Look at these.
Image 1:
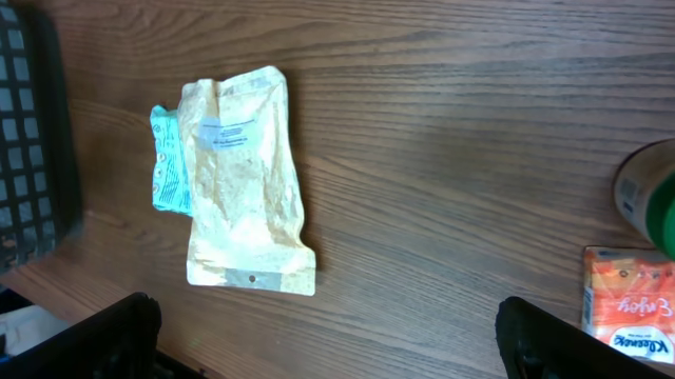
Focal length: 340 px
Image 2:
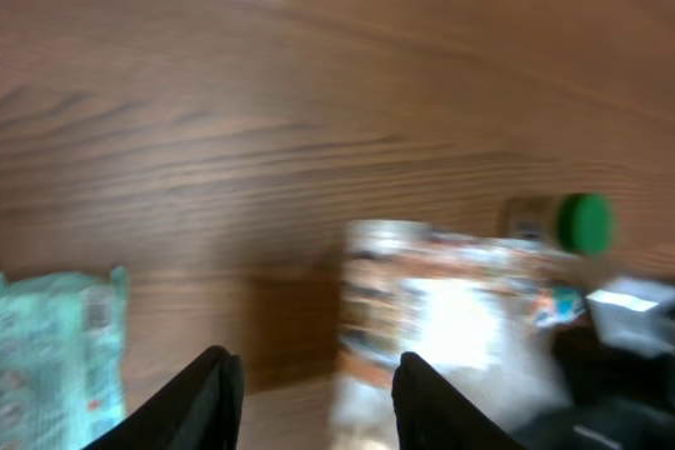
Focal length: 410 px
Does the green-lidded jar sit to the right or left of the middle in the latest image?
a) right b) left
a
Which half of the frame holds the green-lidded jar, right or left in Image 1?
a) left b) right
b
